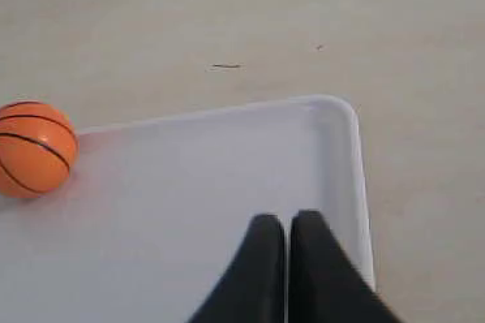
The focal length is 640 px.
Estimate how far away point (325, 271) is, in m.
0.093
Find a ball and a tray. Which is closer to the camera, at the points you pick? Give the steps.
Ball: at (25, 149), depth: about 37.2 cm
Tray: at (132, 298), depth: about 33.2 cm
Comparison: 33.2 < 37.2
Closer: tray
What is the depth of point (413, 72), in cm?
42.9
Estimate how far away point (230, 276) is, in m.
0.091
